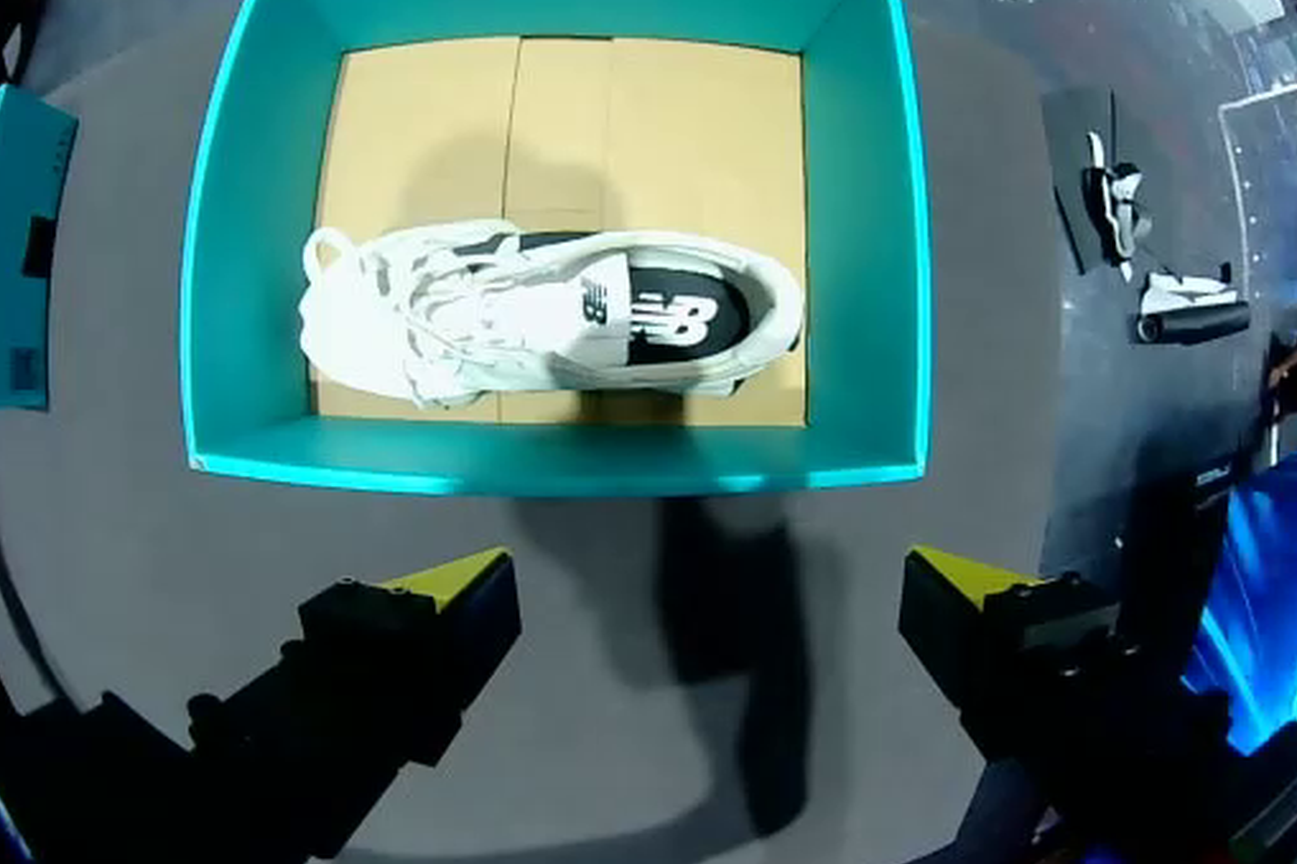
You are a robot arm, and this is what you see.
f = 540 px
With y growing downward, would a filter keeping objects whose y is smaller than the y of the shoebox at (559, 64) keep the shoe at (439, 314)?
no
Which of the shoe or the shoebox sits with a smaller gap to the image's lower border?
the shoe
